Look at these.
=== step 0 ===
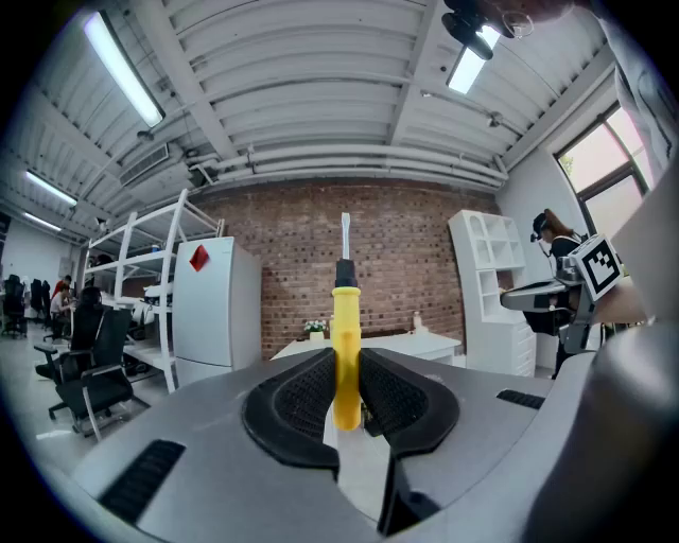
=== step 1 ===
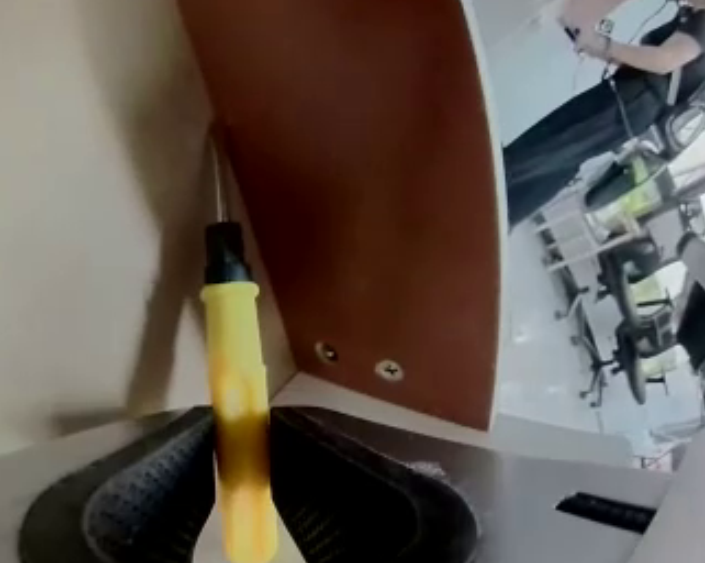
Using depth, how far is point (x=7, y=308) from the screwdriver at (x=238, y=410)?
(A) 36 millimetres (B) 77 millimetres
B

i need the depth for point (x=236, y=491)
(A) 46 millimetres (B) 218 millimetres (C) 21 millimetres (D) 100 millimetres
D

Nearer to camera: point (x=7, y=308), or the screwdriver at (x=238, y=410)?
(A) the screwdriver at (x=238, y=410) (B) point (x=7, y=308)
B

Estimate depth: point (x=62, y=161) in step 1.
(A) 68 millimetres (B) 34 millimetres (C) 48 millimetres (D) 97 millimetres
A

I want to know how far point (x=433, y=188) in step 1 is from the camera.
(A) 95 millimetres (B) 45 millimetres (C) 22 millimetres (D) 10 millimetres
A

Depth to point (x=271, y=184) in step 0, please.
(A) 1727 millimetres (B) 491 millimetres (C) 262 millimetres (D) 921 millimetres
A

